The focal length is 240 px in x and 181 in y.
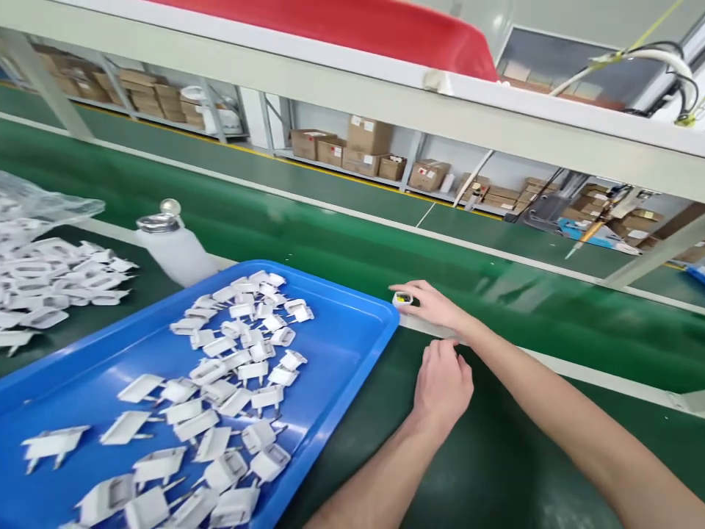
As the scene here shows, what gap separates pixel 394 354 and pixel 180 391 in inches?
10.92

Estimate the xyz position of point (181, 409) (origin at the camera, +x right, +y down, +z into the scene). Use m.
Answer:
(-0.187, 0.221, 0.331)

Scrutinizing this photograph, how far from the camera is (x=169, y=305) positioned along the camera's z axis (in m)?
0.45

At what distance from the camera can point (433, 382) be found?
1.011 ft

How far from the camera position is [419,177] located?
115.53 inches

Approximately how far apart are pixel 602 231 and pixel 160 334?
163.3 centimetres

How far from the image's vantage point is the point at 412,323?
444 mm

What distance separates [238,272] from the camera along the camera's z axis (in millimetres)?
523

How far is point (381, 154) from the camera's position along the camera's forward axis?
289.5 cm

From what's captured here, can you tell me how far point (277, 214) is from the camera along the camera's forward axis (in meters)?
0.96

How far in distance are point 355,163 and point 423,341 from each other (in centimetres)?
331.5

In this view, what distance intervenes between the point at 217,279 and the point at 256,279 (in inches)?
2.37

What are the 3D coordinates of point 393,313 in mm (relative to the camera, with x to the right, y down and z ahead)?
(76, 120, 429)

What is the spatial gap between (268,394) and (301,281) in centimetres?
24.5

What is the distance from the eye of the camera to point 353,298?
1.548 ft

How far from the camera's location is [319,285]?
19.59 inches

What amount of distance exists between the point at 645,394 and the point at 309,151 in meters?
3.84

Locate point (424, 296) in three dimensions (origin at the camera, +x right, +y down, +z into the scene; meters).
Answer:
(0.135, 0.081, 0.426)
